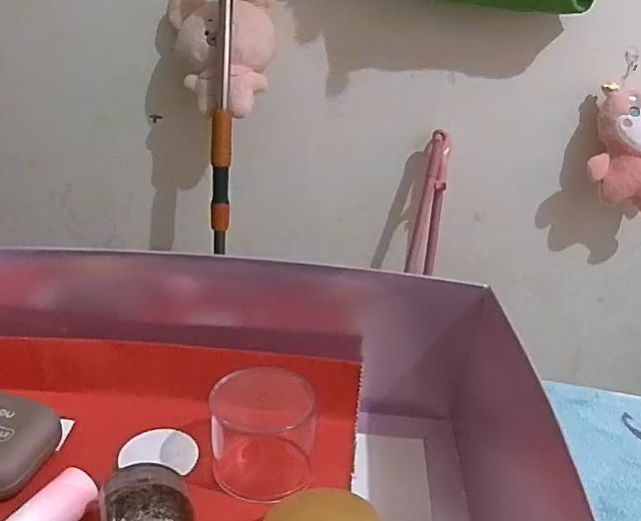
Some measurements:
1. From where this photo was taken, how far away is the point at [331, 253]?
1.226 m
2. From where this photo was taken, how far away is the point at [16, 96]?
1.147 m
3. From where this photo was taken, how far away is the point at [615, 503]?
0.225 m
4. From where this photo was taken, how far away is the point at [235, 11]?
0.995 m
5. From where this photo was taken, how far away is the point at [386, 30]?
1.072 m
